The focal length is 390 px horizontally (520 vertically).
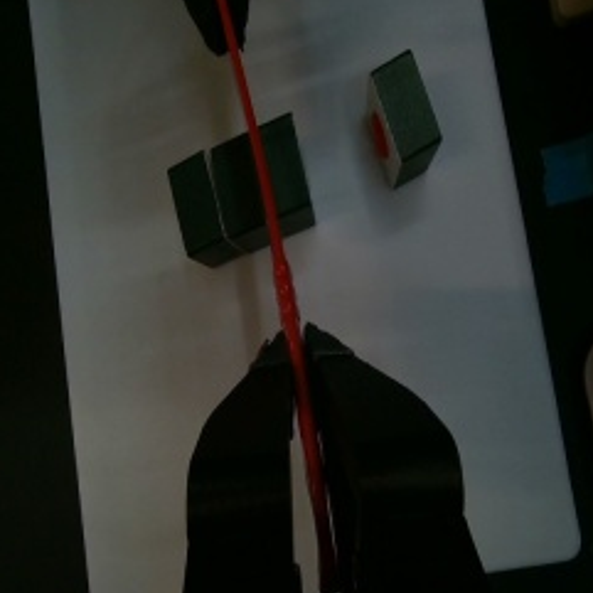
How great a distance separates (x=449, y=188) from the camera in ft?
0.72

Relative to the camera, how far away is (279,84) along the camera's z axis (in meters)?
0.23

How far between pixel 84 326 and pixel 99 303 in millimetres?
14

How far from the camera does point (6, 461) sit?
24.3cm

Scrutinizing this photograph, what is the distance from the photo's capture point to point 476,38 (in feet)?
0.73

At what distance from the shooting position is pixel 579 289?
208 millimetres

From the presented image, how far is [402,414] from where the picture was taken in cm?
8.2

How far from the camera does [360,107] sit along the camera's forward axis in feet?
0.75

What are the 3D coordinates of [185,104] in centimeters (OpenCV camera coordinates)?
(-7.0, -9.0, 24.1)

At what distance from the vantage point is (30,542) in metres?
0.24

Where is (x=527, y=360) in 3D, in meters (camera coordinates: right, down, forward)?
(0.126, 0.026, 0.209)

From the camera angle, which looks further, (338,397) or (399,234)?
(399,234)

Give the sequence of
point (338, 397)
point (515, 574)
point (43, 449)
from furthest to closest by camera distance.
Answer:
point (43, 449)
point (515, 574)
point (338, 397)

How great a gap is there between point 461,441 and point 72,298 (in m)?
0.24

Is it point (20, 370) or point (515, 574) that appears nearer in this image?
point (515, 574)

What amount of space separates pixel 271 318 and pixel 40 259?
15.6cm

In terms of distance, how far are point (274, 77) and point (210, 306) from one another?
0.11 meters

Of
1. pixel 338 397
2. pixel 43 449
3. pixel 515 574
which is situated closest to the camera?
pixel 338 397

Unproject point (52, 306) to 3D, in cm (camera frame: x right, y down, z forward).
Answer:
(-15.7, 0.5, 24.5)

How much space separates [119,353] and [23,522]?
0.10 m

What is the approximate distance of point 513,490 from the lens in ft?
0.68

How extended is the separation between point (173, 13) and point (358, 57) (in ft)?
0.39
